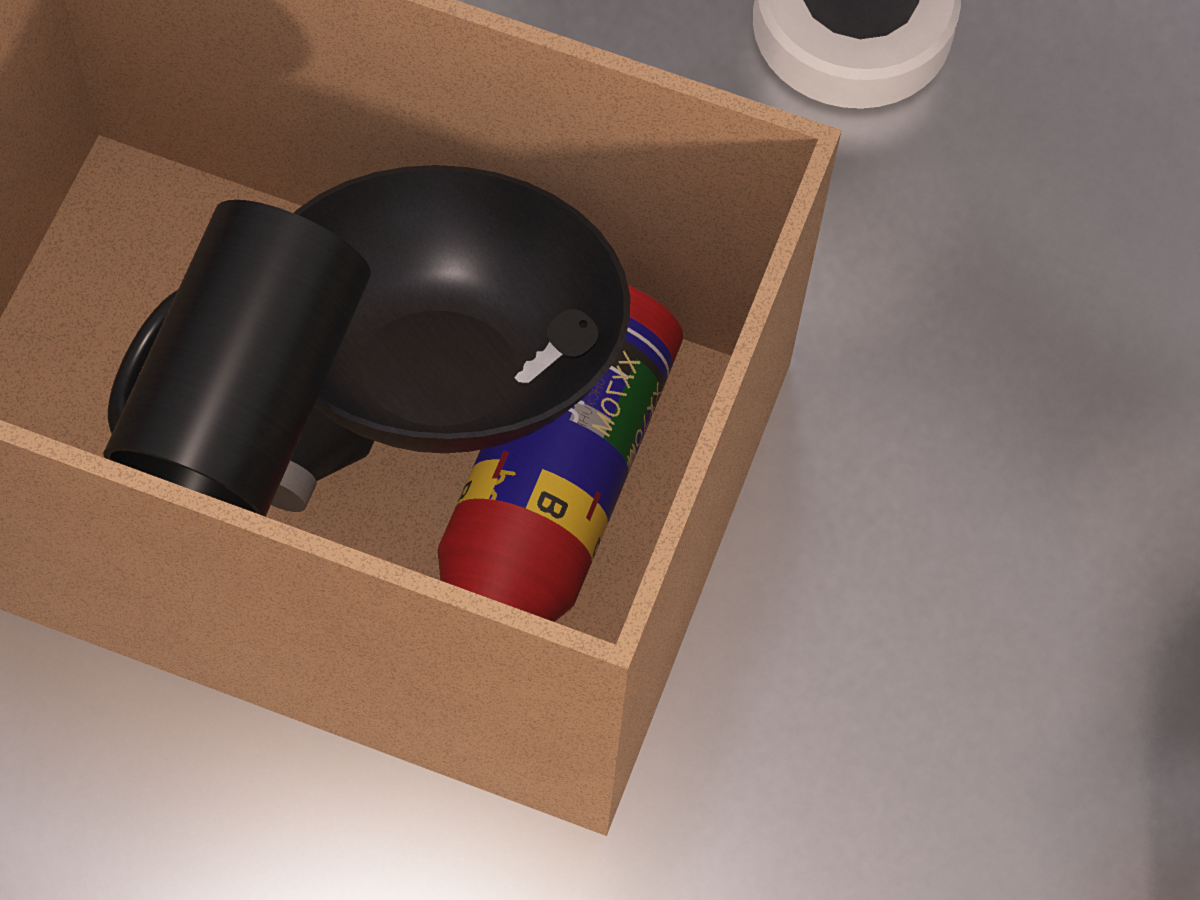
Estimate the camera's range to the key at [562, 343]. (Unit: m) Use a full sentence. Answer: In camera coordinates, the key at [562, 343] has a depth of 1.19 meters.
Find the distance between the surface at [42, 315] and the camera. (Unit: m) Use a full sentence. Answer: In this image, the depth of the surface at [42, 315] is roughly 1.33 meters.
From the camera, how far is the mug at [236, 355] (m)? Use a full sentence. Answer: From the viewpoint of this photo, the mug at [236, 355] is 1.07 meters away.
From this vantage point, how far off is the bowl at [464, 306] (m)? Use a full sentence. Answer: The bowl at [464, 306] lies at roughly 1.24 meters from the camera.
